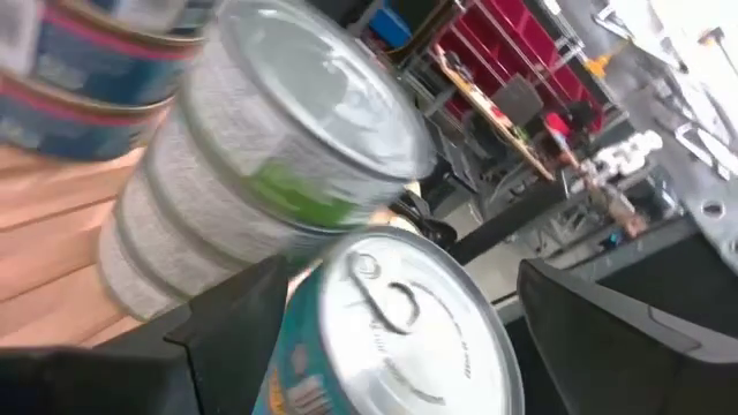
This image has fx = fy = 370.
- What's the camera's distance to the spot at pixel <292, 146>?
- approximately 10.2 centimetres
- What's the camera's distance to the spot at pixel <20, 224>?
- approximately 14.9 centimetres
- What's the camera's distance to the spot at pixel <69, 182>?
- approximately 17.1 centimetres
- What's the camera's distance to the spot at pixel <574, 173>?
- approximately 351.4 centimetres
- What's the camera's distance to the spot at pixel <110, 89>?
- approximately 15.0 centimetres
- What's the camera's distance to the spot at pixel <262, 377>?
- approximately 9.0 centimetres
